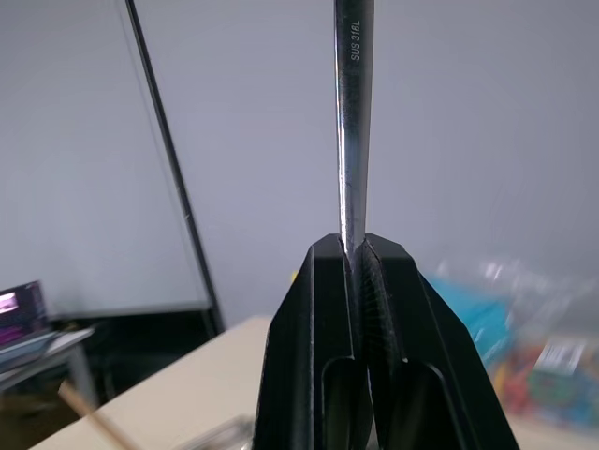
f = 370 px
Estimate how far point column 164, row 118 lies from point column 340, row 117 in the physical scene.
=> 102.6 centimetres.
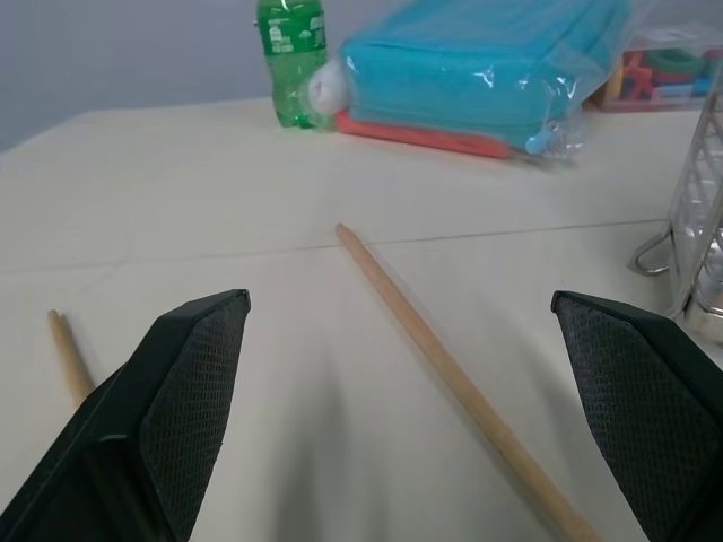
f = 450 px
Estimate how far point column 310, row 352 lies from point column 382, row 246 in the physical scene.
=> 8.4 centimetres.
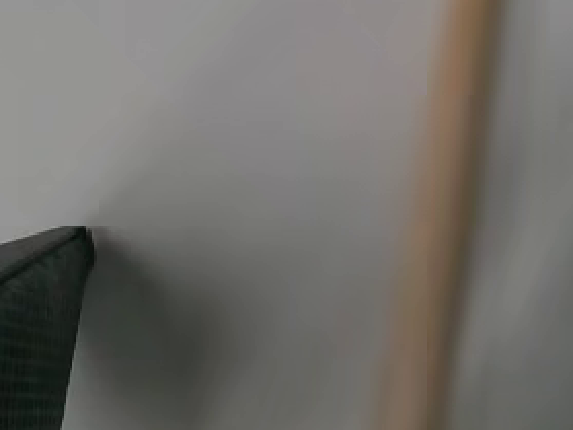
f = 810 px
Estimate how far point column 198, row 389 lies from point column 331, row 208 in the physical scene.
=> 2.8 centimetres.
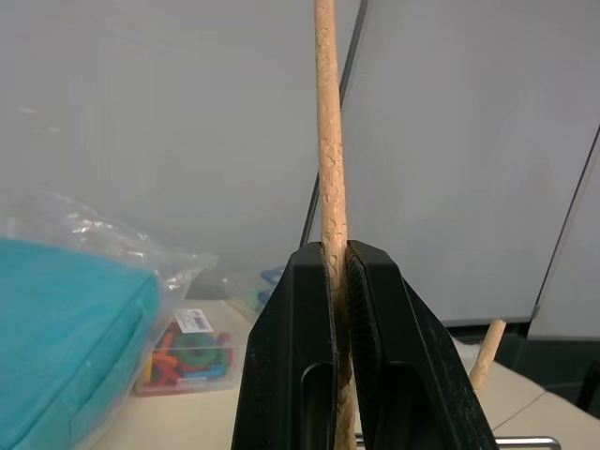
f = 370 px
Estimate how far point column 365, row 300 lies from point column 311, row 199 in the physical scene.
=> 73.5 centimetres.
